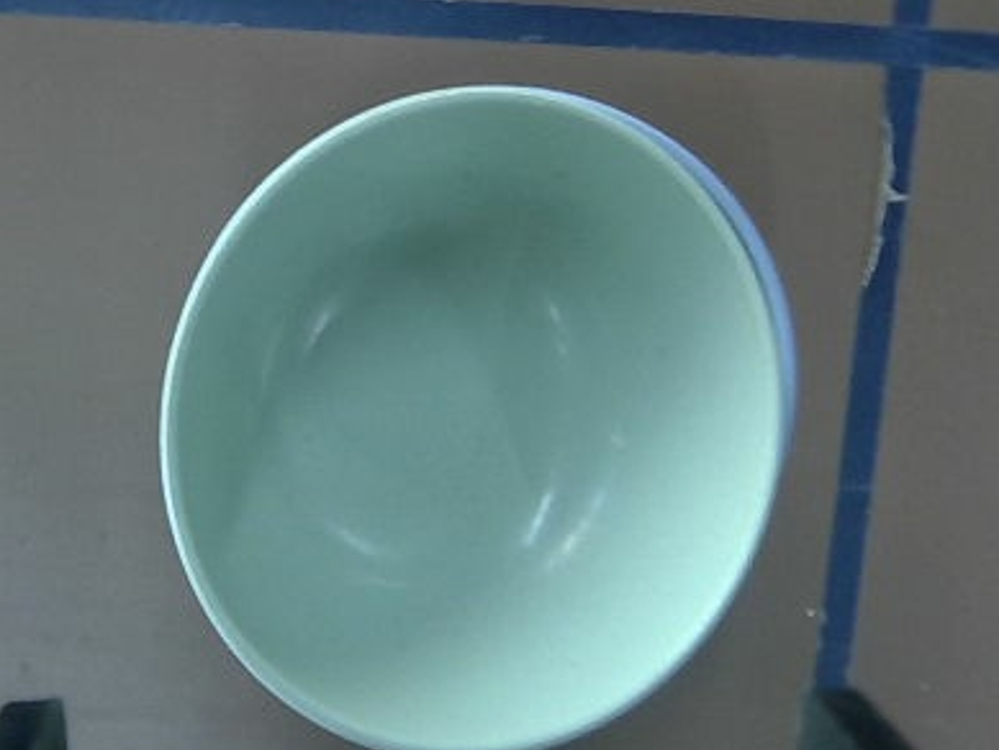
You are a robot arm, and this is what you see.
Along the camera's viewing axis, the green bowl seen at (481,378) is 30.7 centimetres out.
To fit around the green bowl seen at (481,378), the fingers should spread 13.4 centimetres.
